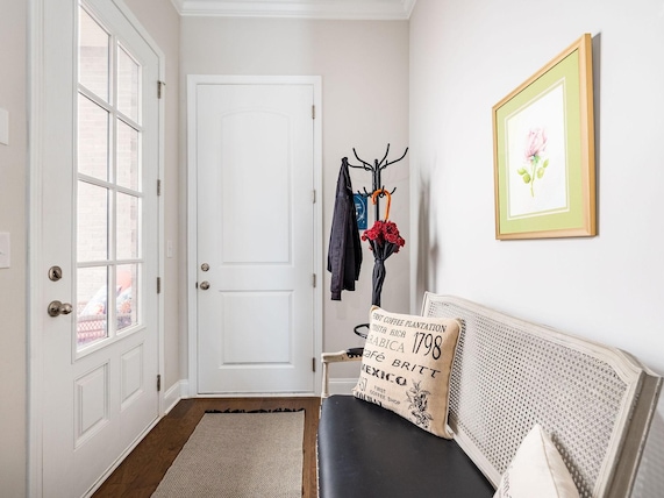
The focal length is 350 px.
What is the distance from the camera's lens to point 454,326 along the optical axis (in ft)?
4.26

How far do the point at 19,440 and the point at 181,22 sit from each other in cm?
269

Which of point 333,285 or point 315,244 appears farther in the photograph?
point 315,244

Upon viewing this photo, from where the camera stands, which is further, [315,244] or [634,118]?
[315,244]

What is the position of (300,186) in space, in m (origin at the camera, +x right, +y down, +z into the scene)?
(-0.23, -0.46, 2.57)

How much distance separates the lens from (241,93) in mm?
2562

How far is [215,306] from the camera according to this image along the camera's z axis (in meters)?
2.55

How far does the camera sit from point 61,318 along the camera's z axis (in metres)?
1.37

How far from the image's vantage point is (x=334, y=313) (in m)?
2.61

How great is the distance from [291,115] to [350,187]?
80 centimetres

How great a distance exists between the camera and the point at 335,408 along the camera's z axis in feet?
4.68

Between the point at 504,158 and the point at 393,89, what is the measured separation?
153 centimetres

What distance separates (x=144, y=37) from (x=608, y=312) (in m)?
2.55

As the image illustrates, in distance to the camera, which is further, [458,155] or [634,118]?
[458,155]

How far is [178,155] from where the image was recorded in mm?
2532

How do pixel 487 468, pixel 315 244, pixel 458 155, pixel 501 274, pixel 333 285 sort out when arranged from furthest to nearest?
pixel 315 244
pixel 333 285
pixel 458 155
pixel 501 274
pixel 487 468

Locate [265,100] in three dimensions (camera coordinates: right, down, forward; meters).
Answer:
(-0.49, -1.10, 2.57)

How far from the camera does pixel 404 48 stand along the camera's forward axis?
8.57 ft

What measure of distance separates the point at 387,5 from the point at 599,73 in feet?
6.97

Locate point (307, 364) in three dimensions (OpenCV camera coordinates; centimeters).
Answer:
(-18, 87, 259)

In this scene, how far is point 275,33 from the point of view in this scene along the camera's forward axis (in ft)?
8.42

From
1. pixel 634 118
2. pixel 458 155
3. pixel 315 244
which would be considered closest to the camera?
pixel 634 118

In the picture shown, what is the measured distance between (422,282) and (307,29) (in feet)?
6.66
